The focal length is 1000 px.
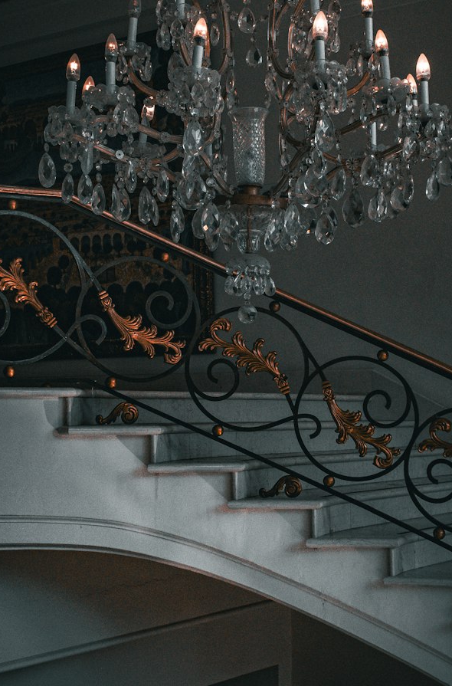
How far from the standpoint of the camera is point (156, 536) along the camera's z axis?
11.7 feet

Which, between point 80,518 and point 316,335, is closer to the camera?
point 80,518

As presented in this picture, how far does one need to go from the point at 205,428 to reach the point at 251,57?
1708 mm

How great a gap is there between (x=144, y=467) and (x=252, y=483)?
41 cm

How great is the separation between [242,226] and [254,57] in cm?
47

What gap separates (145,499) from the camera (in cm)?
354

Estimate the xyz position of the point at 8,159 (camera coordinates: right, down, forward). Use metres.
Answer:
(-1.53, -1.29, 6.92)

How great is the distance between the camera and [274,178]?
5857mm

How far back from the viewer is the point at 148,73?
273cm

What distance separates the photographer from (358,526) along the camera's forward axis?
380 centimetres

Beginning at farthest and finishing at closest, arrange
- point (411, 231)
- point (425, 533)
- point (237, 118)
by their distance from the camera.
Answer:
point (411, 231), point (425, 533), point (237, 118)

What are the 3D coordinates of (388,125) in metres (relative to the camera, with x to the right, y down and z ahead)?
(0.44, -0.59, 2.65)

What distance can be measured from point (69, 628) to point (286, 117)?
7.96 ft

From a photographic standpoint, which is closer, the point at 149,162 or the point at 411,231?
the point at 149,162

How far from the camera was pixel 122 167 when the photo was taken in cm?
268

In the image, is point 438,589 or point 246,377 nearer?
point 438,589

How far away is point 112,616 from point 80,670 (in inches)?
15.5

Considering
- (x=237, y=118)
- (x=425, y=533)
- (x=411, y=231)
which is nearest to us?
(x=237, y=118)

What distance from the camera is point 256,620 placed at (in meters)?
5.93

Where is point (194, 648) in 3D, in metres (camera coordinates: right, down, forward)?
(-0.17, 1.63, 5.48)

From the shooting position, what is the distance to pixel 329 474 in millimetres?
3424

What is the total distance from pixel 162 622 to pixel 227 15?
316 centimetres

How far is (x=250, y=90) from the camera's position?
238 inches
